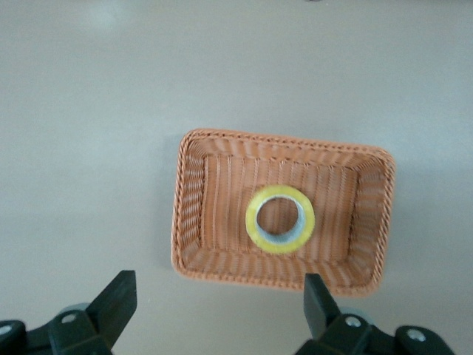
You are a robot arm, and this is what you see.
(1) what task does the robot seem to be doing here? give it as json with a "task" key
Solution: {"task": "picking up a roll of tape from a basket or placing it in one"}
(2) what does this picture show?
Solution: it's a view from above of a roll of yellow tape in a woven basket, with a black gripper's fingers at the bottom edge.
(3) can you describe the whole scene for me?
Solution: a rectangular woven basket in a light brown or peach colour sits on a plain pale grey surface, with a roll of yellow tape lying inside it. two black gripper fingers reach in from the bottom corners of the view. nothing else is in the basket.
(4) Along the gripper's axis, how far is the brown wicker basket located at <188, 215> ahead of the jaws?
Solution: Something like 12.7 inches.
(5) How far do the fingertips need to slide left or right to match up with the tape located at <280, 220>?
Solution: It's 3.3 inches right.
(6) You're trying to reach the brown wicker basket located at <188, 215>. Move left or right?
Solution: Should be left.
